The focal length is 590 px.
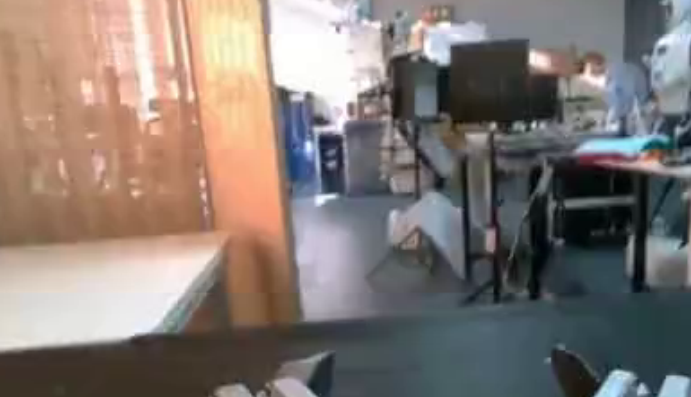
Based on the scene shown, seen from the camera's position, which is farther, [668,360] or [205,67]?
[205,67]

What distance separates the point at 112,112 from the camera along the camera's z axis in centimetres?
142.6

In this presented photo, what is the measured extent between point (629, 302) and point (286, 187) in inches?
25.32

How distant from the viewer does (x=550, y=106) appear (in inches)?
173.16

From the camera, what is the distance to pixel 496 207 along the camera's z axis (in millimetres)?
2547

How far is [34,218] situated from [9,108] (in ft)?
0.80

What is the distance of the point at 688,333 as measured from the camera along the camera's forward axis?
0.55 metres

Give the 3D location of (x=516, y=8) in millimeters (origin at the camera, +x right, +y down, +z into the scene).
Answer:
(1912, -2124, 6507)

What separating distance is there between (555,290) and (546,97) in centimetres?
177.5

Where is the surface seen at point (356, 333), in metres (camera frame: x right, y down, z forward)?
(0.013, 0.145, 0.636)

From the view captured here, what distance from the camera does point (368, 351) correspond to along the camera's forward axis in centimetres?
58.7

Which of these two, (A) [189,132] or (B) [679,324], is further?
(A) [189,132]

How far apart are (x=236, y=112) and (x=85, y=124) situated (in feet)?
1.38

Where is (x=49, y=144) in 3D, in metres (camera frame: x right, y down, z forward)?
(-0.650, -0.118, 1.406)

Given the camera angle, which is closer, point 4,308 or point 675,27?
point 4,308

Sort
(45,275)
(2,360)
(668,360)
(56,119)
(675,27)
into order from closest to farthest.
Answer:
(668,360) < (2,360) < (45,275) < (56,119) < (675,27)

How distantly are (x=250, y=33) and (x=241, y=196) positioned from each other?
1.136 feet

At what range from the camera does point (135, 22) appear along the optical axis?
1.42 metres

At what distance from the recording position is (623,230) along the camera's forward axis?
13.688ft

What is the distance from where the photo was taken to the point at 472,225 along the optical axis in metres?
3.81

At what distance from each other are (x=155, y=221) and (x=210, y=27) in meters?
0.49

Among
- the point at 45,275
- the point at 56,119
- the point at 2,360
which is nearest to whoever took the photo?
the point at 2,360

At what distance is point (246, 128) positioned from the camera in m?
1.17
